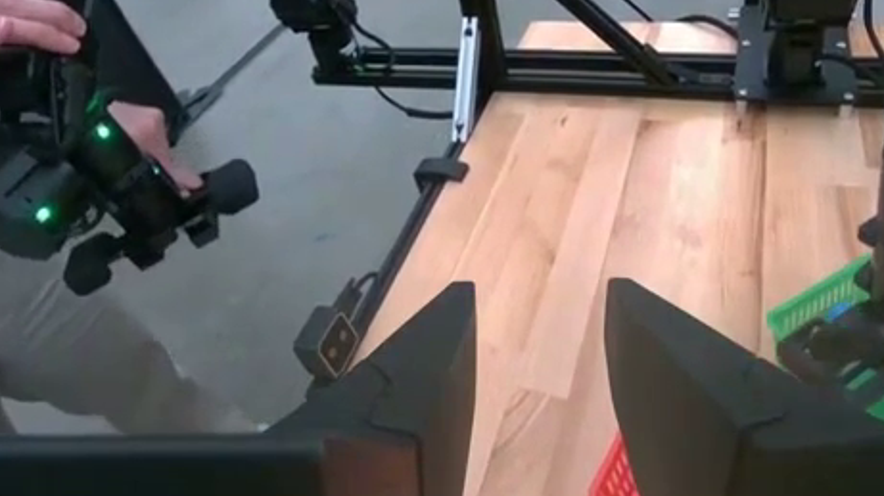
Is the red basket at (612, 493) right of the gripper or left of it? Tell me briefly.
From what I can see, right.
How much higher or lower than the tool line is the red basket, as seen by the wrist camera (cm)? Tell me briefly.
You need 26.1 cm down.
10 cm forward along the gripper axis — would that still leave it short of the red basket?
yes
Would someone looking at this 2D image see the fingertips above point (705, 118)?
No.
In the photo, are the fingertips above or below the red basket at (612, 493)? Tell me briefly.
The fingertips appear above the red basket at (612, 493) in the photo.
